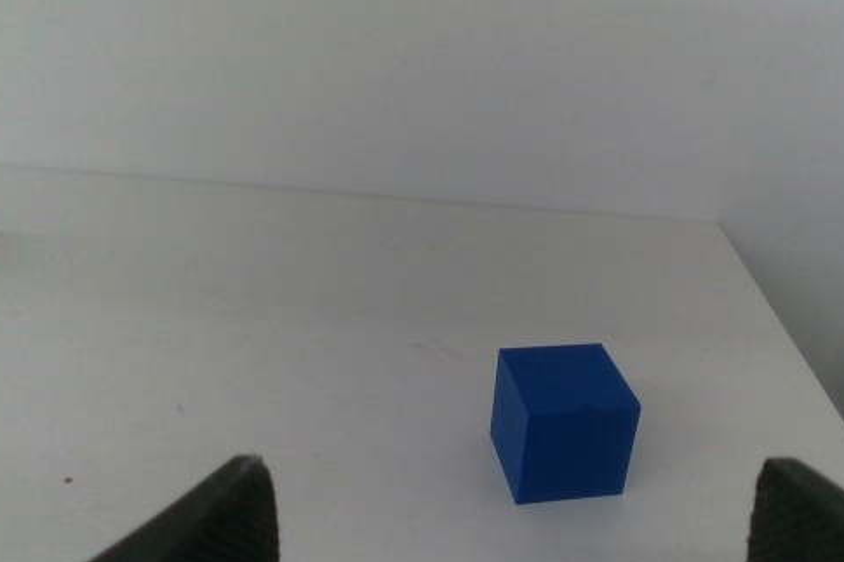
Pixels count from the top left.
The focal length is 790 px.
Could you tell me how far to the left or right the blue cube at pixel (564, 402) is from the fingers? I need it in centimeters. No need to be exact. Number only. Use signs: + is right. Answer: 3
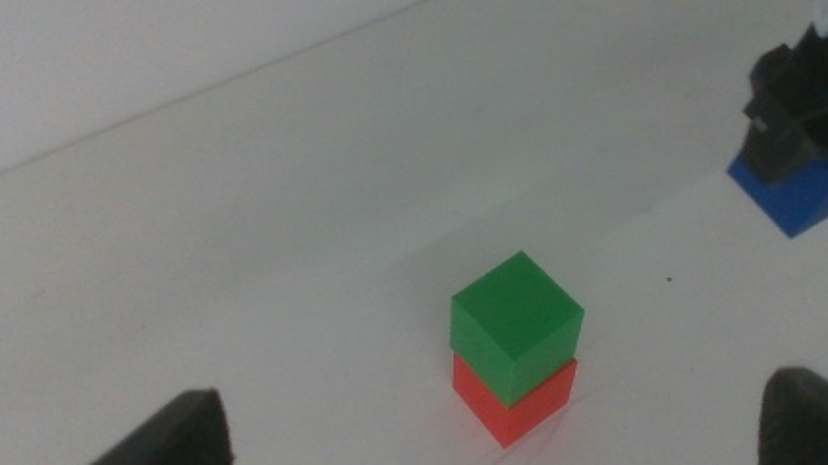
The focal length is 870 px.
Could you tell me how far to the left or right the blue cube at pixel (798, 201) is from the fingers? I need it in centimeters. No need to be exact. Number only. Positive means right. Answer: 15
